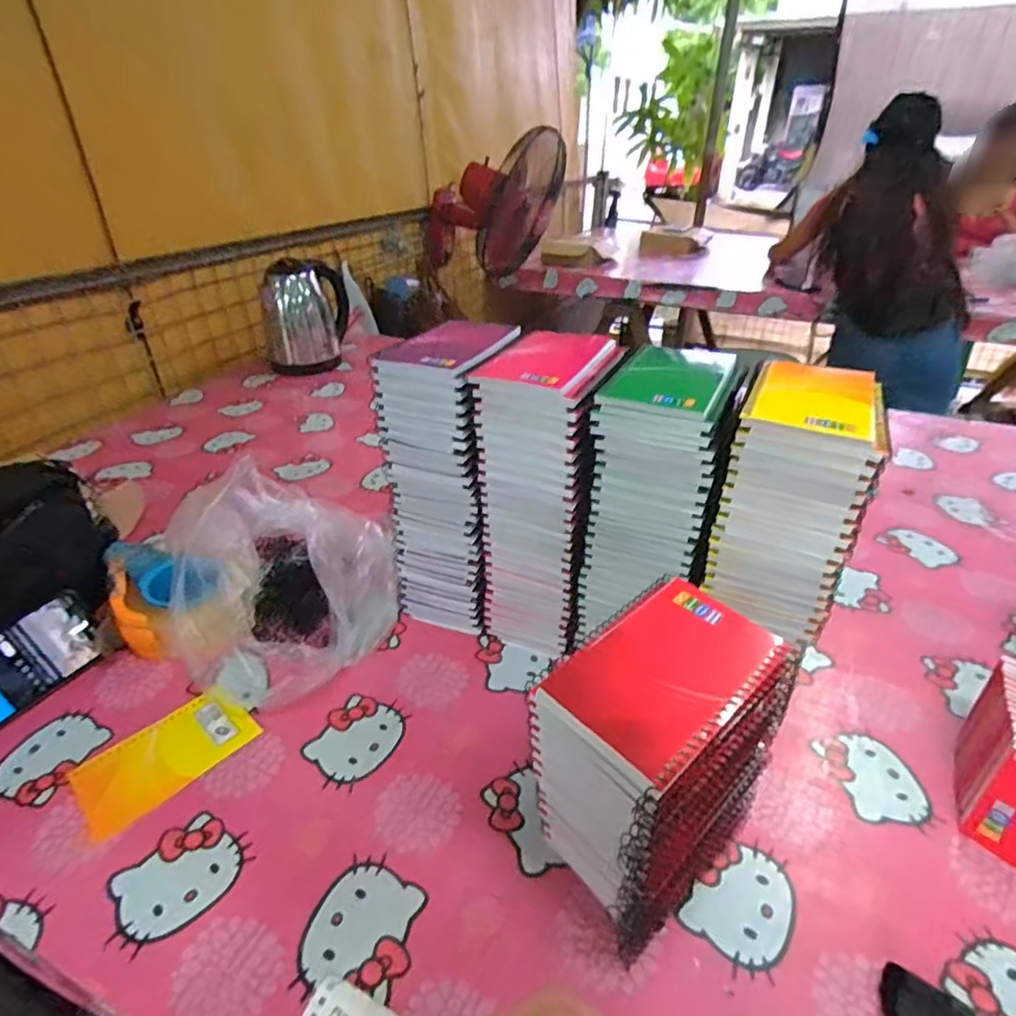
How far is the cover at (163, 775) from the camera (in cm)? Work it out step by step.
Endpoints: (81, 818), (244, 709)
True span: about 16.8 cm
Apparent span = sqrt((244 - 81)^2 + (818 - 709)^2) = 196 px
Focal length: about 580 px
Depth = focal length * true span / apparent span = 580 * 16.8 / 196 = 49.7 cm
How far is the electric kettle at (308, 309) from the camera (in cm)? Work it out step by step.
Endpoints: (304, 259), (304, 375)
True span: about 25.7 cm
Apparent span = 375 - 259 = 116 px
Depth = focal length * true span / apparent span = 580 * 25.7 / 116 = 128.5 cm
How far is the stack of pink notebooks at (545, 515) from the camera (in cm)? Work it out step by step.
Endpoints: (552, 332), (497, 640)
True span: about 30.3 cm
Apparent span = sqrt((552 - 497)^2 + (640 - 332)^2) = 313 px
Depth = focal length * true span / apparent span = 580 * 30.3 / 313 = 56.1 cm
